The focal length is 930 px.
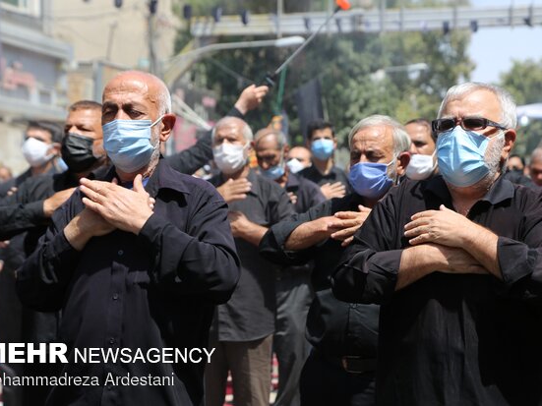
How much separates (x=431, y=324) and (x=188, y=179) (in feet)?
3.66

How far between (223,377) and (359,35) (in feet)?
89.3

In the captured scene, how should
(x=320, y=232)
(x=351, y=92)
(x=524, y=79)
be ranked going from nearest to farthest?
(x=320, y=232) < (x=351, y=92) < (x=524, y=79)

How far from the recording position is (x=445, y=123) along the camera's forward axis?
348 centimetres

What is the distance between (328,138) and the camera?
9.92 metres

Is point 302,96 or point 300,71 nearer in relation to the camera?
point 302,96

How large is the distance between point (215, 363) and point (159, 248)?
9.97 feet

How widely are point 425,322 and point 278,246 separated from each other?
1740mm

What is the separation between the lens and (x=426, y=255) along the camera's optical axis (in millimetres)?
3264

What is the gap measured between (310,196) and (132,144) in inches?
166

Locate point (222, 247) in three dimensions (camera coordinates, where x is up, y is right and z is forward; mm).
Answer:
(-168, -183, 3511)

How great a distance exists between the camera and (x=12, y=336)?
6.38 metres

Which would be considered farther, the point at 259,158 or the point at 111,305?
the point at 259,158

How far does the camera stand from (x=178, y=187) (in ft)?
11.8

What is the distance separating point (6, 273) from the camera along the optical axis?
21.7 ft

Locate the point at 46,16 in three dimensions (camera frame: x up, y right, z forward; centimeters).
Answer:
(645, -774, 3195)

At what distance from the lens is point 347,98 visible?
1278 inches

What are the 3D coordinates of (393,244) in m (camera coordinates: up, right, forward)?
(-0.16, 0.47, 3.51)

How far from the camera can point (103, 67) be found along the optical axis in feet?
103

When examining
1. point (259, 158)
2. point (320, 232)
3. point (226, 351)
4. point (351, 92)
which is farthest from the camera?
point (351, 92)

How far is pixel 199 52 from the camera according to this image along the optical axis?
24.5 meters

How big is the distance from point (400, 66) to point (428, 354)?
148ft

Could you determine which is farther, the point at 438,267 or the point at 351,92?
the point at 351,92
